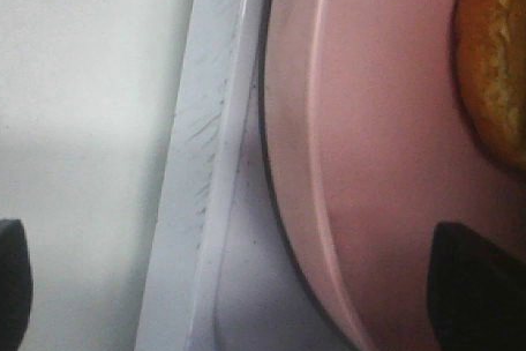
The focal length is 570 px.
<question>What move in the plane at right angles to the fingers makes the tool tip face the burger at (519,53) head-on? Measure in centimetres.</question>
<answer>right by 9.2cm, up by 2.4cm</answer>
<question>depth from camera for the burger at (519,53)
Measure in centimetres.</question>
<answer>18.2cm</answer>
